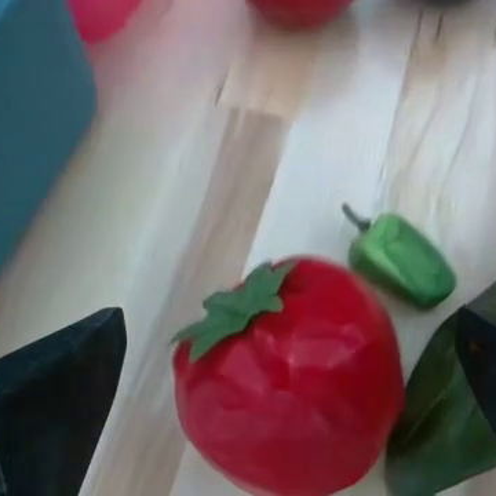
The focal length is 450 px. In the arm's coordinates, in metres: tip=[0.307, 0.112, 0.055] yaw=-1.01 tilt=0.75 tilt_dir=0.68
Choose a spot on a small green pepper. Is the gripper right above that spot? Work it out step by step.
Small green pepper: pixel (397, 259)
Going straight down, the gripper lands at: (291, 330)
Offset right in the image ≈ 0.037 m
Offset up in the image ≈ 0.033 m
Image right, in the arm's axes = (cos(yaw), sin(yaw)) = (cos(-1.01), sin(-1.01)) = (0.532, -0.847)
Image up, in the arm's axes = (-sin(yaw), cos(yaw)) = (0.847, 0.532)
Move = offset right · image right + offset up · image up = 0.037 · (0.532, -0.847) + 0.033 · (0.847, 0.532) = (0.048, -0.014) m
Goal = tip + move = (0.307, 0.112) + (0.048, -0.014) = (0.355, 0.098) m
Distance to move = √(0.048² + (-0.014)²) = 0.050 m
Lined up (within 0.02 m)? 0.050 ≥ 0.02, so no
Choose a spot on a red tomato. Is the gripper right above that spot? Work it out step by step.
Red tomato: pixel (290, 397)
Going straight down, the gripper lands at: (291, 330)
Offset right in the image ≈ -0.001 m
Offset up in the image ≈ -0.016 m
Image right, in the arm's axes = (cos(yaw), sin(yaw)) = (cos(-1.01), sin(-1.01)) = (0.532, -0.847)
Image up, in the arm's axes = (-sin(yaw), cos(yaw)) = (0.847, 0.532)
Move = offset right · image right + offset up · image up = -0.001 · (0.532, -0.847) + (-0.016) · (0.847, 0.532) = (-0.014, -0.008) m
Goal = tip + move = (0.307, 0.112) + (-0.014, -0.008) = (0.293, 0.104) m
Distance to move = √((-0.014)² + (-0.008)²) = 0.016 m
Lined up (within 0.02 m)? 0.016 < 0.02, so yes
